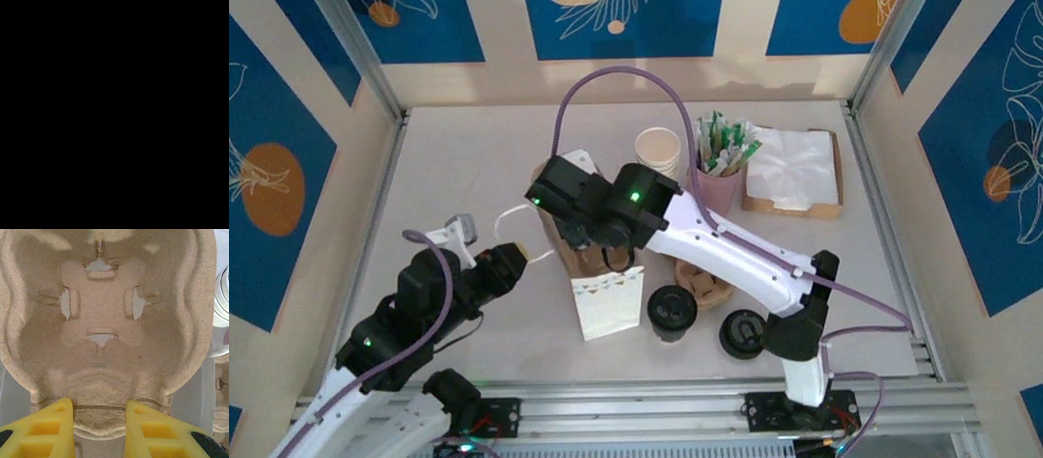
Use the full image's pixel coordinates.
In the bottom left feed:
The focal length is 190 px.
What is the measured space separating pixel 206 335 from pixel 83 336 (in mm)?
68

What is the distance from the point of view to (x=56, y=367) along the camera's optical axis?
0.098 m

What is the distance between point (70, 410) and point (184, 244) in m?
0.088

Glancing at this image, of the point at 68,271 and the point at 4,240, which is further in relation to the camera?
the point at 68,271

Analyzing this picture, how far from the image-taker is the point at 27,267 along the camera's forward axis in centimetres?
8.9

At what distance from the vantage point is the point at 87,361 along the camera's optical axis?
10.1 cm

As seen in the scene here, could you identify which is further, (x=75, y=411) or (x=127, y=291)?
(x=127, y=291)

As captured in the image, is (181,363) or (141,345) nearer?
(181,363)

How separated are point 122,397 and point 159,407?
0.019 meters

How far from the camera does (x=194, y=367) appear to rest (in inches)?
3.54

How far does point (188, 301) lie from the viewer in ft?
0.289

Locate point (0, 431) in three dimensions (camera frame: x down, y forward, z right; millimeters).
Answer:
(30, 60, -38)

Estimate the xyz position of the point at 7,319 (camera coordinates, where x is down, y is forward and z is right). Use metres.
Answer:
(-0.012, 0.083, -0.050)

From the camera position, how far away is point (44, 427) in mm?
69

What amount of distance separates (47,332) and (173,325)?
0.069m

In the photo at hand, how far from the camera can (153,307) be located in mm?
108

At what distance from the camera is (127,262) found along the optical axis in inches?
4.49

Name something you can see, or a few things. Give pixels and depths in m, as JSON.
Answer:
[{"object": "pulp carrier", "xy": [99, 310], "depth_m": 0.119}]
